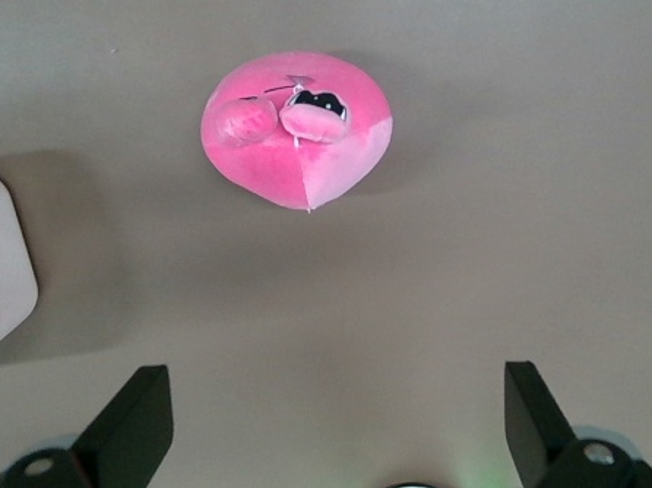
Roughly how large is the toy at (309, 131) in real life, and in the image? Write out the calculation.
Actual span ~ 16.6 cm
Opposite edges: (218, 86), (374, 164)
Span in the image = sqrt((374 - 218)**2 + (164 - 86)**2) = 174 px
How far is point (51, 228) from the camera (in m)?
0.674
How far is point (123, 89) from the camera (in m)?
0.637
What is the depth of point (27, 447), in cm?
73.5
